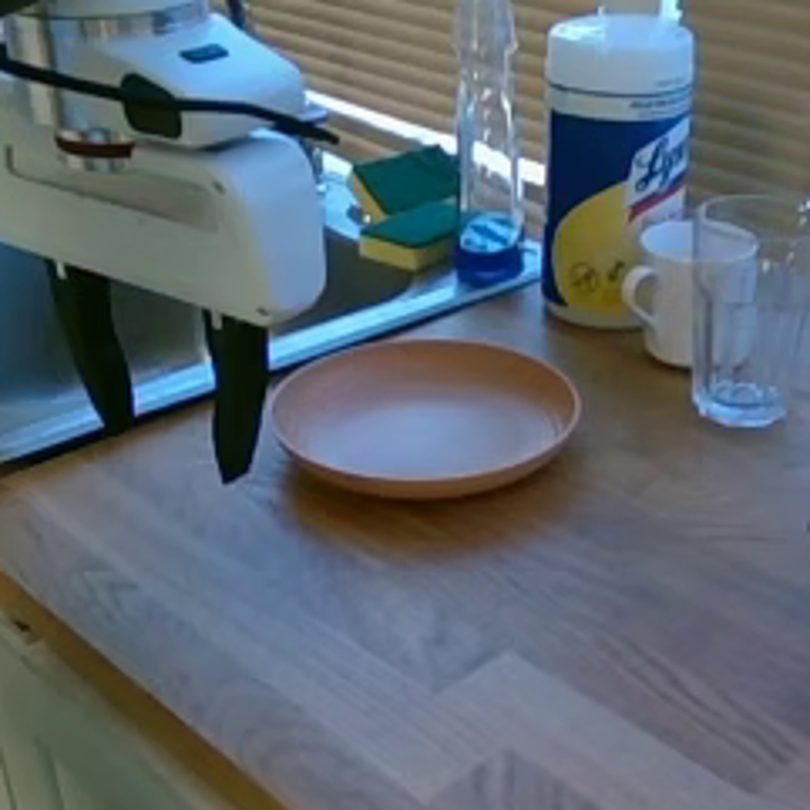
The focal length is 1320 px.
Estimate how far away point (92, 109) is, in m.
0.535
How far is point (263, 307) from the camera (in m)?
0.556
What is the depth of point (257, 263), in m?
0.544
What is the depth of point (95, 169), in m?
0.588
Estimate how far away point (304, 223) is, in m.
0.555
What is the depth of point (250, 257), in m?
0.543
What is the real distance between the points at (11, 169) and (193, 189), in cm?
12.6
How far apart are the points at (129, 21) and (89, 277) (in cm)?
15.2
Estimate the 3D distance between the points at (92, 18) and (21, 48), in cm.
3.7
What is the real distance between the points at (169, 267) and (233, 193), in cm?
6.9
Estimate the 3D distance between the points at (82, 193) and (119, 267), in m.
0.036
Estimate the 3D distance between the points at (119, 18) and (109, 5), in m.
0.006
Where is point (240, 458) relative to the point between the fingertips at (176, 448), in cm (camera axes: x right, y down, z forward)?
3.9, 0.7, -3.1
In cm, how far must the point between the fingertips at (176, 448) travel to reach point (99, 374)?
5.3
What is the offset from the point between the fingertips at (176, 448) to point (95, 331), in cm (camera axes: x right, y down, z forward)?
-3.6, -5.8, -1.4
